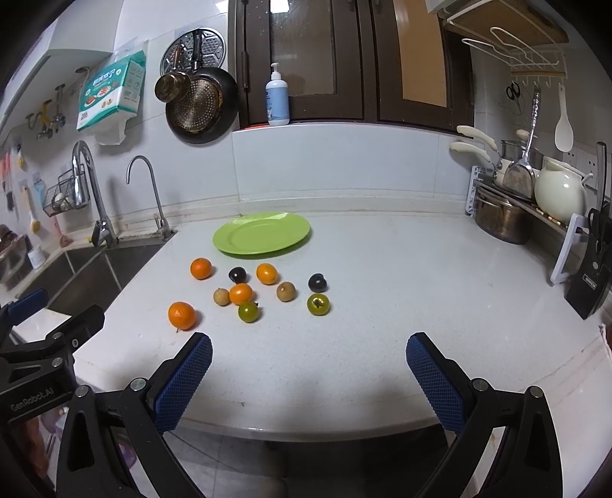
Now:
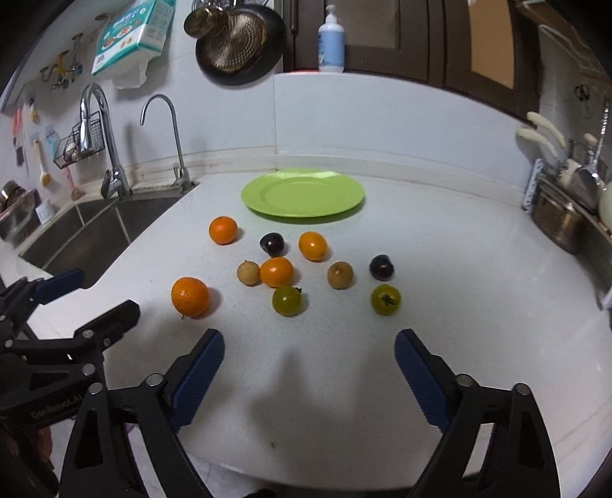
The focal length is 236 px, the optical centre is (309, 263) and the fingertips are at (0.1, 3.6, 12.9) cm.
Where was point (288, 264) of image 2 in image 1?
[249, 288]
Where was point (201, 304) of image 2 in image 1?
[190, 319]
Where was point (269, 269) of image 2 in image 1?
[236, 292]
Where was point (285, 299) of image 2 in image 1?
[247, 310]
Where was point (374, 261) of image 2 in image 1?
[311, 279]
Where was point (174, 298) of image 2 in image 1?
[170, 317]
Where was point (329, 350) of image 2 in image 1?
[278, 342]
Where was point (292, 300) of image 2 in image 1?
[251, 311]
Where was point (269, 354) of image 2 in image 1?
[237, 349]
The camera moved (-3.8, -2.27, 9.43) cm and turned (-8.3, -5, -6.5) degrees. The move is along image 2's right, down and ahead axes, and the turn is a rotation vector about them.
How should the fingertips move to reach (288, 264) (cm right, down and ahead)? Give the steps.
Match in image 1: (249, 288)
Lens distortion: too large to triangulate
Estimated depth ≈ 23.9 cm
Right of the camera = (x − centre x) × depth / focal length = (288 − 309) × 23.9 / 236 = -2.1 cm
Down from the camera = (y − centre y) × depth / focal length = (264 − 263) × 23.9 / 236 = 0.1 cm
Offset = (right, down, depth) − fingertips = (-2.1, 0.1, 23.9) − (0.1, 3.6, 12.9) = (-2.2, -3.5, 11.0) cm
Would the fingertips close on that exact spot? no
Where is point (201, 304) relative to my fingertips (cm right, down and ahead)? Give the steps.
Match in image 1: (190, 319)
Lens distortion: too large to triangulate
Estimated depth ≈ 20.2 cm
Right of the camera ≈ -10.0 cm
Down from the camera ≈ 3.9 cm
Offset = (right, down, depth) − fingertips = (-10.0, 3.9, 20.2) − (0.1, 3.6, 12.9) = (-10.1, 0.3, 7.3) cm
Would the fingertips close on that exact spot? no
